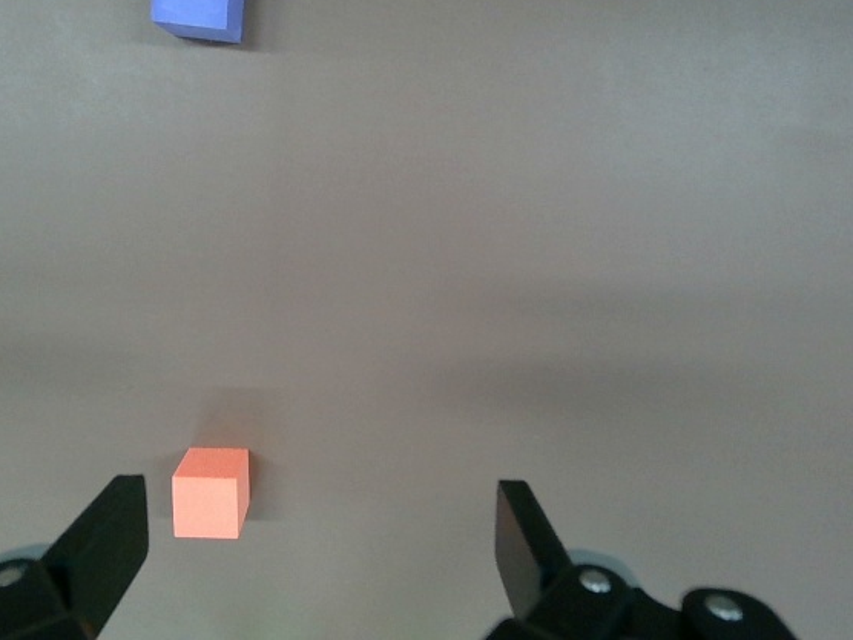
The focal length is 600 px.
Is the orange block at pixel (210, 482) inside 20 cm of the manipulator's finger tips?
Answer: No
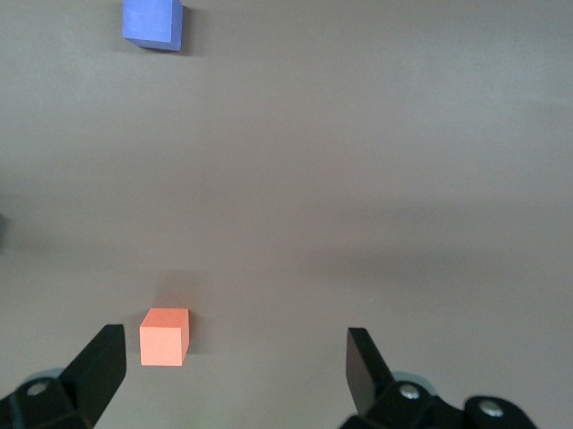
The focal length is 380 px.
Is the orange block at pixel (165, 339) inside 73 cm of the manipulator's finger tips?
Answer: Yes
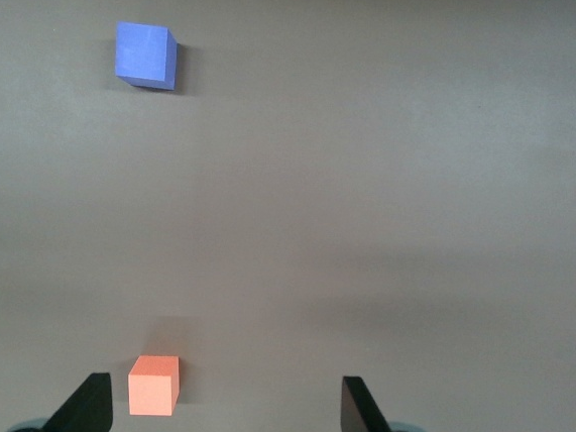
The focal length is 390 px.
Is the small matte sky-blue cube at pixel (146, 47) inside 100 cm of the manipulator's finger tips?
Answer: Yes
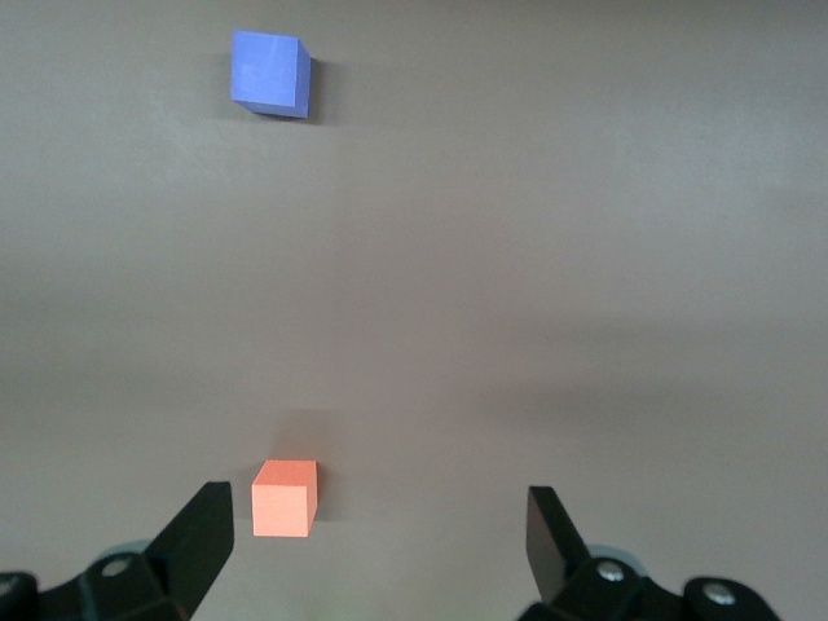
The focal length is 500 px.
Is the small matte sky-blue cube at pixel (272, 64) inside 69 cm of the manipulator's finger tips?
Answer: Yes
